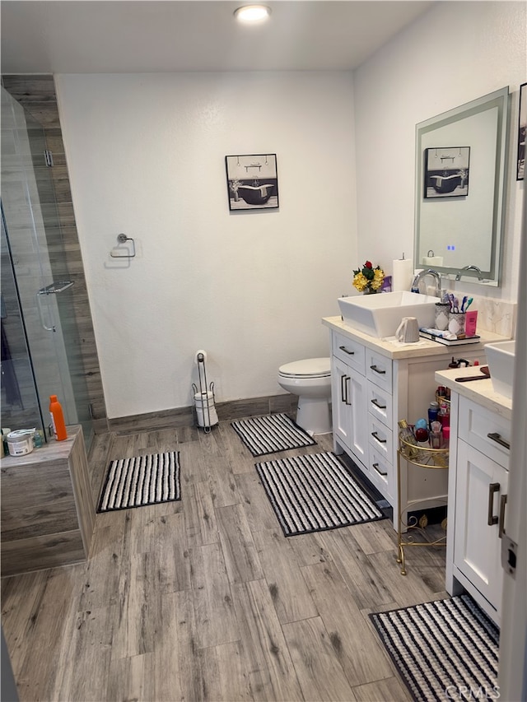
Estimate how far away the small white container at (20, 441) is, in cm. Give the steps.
Edges: (6, 442), (34, 442)
True span ~ 11.9 cm
Span in the image = 34 - 6 = 28 px
Focal length ~ 480 px
Depth = focal length * true span / span in the image = 480 * 11.9 / 28 = 204.0 cm
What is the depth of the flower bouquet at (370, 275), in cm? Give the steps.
Edges: (368, 261), (368, 294)
True span ~ 21.6 cm
Span in the image = 294 - 261 = 33 px
Depth = focal length * true span / span in the image = 480 * 21.6 / 33 = 314.2 cm
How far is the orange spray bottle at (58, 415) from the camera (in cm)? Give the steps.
Edges: (53, 395), (62, 441)
True span ~ 21.3 cm
Span in the image = sqrt((62 - 53)**2 + (441 - 395)**2) = 47 px
Depth = focal length * true span / span in the image = 480 * 21.3 / 47 = 217.5 cm
